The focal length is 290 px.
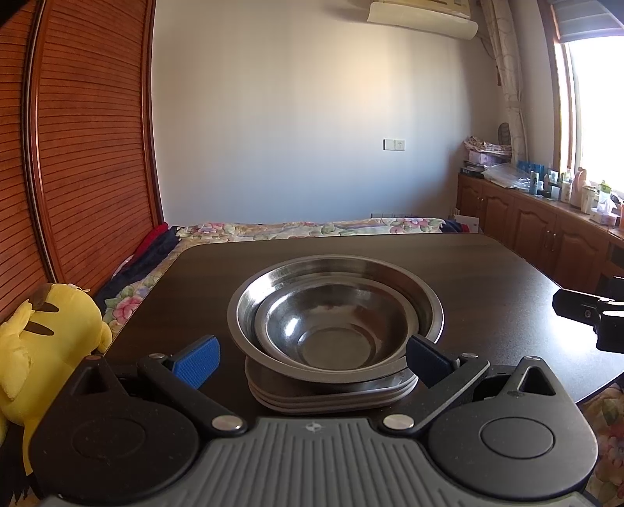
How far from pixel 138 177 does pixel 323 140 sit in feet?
4.587

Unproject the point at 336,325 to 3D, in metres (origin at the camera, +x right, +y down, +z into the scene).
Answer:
(0.020, 0.051, 0.269)

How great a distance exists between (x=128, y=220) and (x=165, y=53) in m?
1.717

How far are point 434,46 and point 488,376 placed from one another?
8.496 feet

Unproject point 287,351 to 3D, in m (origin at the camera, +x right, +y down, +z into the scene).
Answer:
(-0.023, 0.067, 0.231)

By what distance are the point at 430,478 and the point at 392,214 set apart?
2.372 metres

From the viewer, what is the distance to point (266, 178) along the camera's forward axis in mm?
2133

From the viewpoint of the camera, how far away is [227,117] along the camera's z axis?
191.4 centimetres

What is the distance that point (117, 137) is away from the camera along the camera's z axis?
85.4 cm

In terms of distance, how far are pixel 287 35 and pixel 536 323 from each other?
233.6 centimetres

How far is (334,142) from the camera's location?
6.679 ft

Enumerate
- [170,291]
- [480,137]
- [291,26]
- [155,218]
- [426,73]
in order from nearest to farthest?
[170,291]
[155,218]
[291,26]
[426,73]
[480,137]

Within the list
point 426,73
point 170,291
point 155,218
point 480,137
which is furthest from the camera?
point 480,137

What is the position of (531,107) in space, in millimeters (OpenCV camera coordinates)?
(1592, -1197, 1427)

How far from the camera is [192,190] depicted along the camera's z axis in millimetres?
2138

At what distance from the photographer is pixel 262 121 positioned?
6.379ft

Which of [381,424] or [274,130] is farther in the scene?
[274,130]

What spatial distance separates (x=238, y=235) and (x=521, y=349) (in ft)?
4.418

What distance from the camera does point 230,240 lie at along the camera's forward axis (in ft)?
4.439

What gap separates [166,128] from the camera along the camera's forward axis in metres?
1.900

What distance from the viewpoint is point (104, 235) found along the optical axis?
0.846 meters

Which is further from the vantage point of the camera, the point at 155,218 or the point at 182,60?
the point at 182,60

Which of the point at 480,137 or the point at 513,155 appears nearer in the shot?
the point at 513,155
